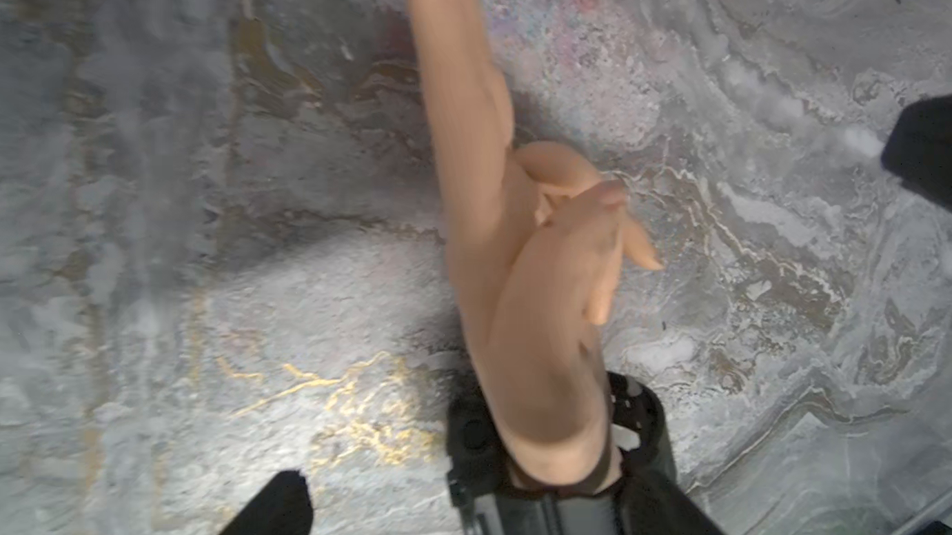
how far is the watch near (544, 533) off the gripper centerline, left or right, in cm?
Maybe 2.0 centimetres to the right.
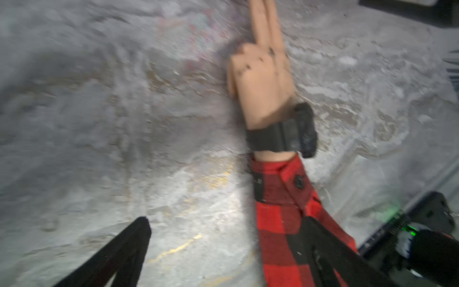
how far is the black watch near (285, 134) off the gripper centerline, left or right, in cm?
Maybe 5.5 centimetres to the right.
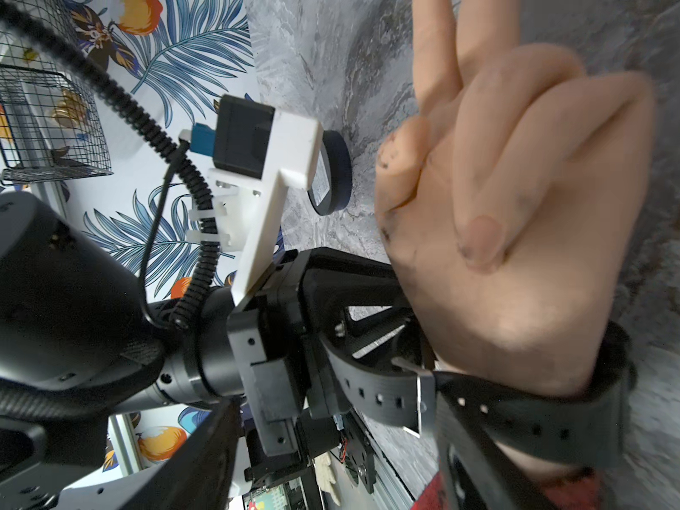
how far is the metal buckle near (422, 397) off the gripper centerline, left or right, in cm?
Maybe 2.8 centimetres to the right.
